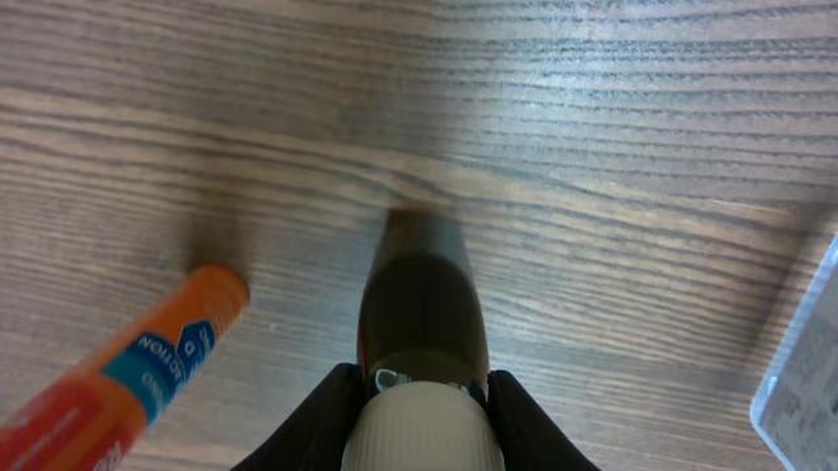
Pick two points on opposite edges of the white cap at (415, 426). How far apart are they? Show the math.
Actual size ≈ 2.4 cm
Edges: (355, 426), (490, 426)
Apparent size = 490 - 355 = 135 px
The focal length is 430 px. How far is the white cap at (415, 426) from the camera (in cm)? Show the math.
Distance = focal length · actual size / apparent size = 430 · 2.4 / 135 = 7.6 cm
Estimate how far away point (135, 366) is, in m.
0.122
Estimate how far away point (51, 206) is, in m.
0.172
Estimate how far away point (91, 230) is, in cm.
17.5
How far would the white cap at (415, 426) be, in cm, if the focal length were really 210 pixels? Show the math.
Distance = focal length · actual size / apparent size = 210 · 2.4 / 135 = 3.7 cm
